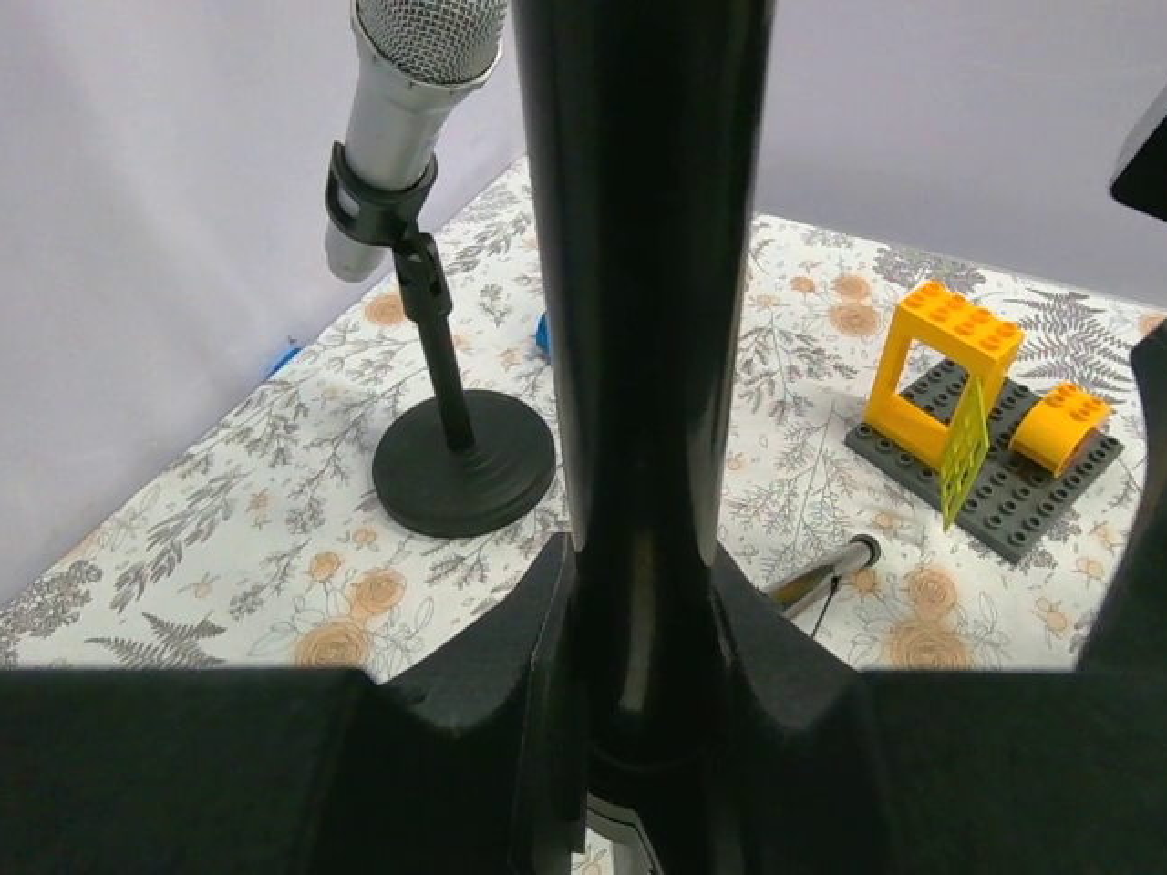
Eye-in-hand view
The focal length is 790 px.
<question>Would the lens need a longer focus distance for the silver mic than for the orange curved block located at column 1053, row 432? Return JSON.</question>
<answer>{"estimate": "no"}</answer>
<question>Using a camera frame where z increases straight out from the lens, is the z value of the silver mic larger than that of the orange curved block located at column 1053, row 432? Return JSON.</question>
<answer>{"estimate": "no"}</answer>
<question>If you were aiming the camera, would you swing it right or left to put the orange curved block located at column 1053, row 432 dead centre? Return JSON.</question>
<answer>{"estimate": "right"}</answer>
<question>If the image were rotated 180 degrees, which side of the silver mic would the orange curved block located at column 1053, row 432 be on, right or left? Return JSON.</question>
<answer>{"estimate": "left"}</answer>
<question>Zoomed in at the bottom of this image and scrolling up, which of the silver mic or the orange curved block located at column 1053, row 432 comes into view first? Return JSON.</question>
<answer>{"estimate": "the orange curved block"}</answer>
